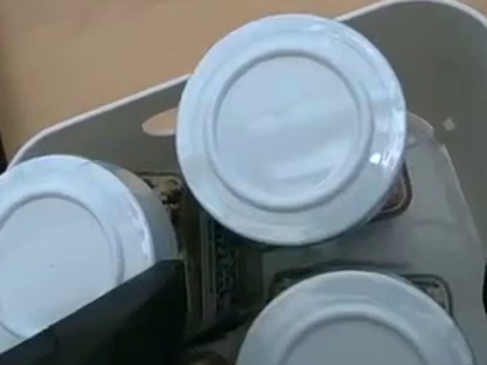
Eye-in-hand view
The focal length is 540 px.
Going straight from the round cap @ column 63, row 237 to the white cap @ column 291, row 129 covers 5 cm.
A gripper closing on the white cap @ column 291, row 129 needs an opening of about 4 cm.
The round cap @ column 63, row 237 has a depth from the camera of 11 cm.
